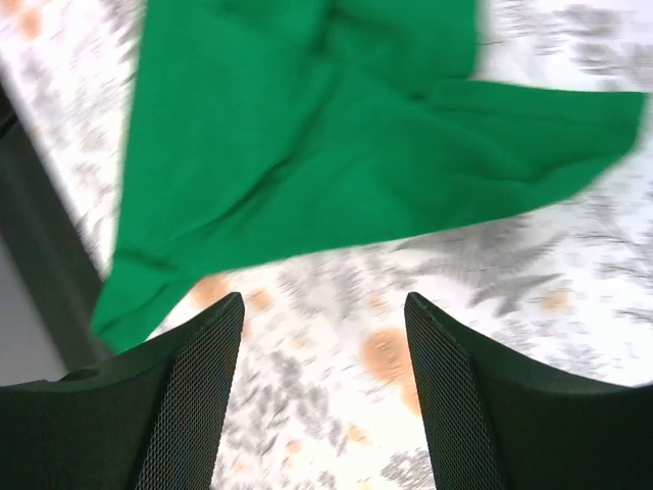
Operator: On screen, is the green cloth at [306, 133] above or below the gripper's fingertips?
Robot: Above
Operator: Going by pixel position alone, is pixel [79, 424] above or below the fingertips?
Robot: Below
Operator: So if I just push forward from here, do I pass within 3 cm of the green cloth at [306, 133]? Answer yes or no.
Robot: No
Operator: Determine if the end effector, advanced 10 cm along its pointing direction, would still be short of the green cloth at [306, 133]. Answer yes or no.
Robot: Yes
